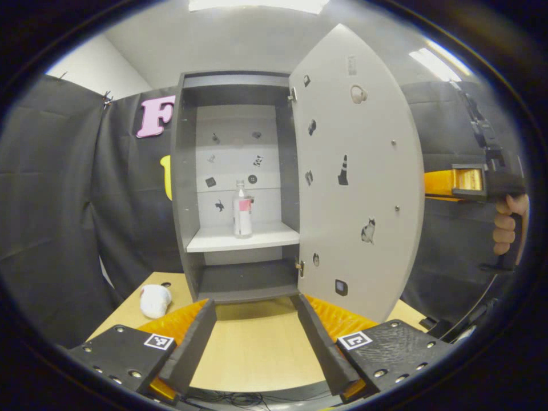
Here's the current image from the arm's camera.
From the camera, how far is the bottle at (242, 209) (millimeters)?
578 mm.
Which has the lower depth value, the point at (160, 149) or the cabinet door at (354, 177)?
The cabinet door at (354, 177).
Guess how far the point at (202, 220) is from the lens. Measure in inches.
30 in.
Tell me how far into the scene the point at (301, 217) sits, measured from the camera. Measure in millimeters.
545 mm.
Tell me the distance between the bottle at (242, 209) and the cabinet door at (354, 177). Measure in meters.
0.38 m.
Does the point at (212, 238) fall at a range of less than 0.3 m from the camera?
No.
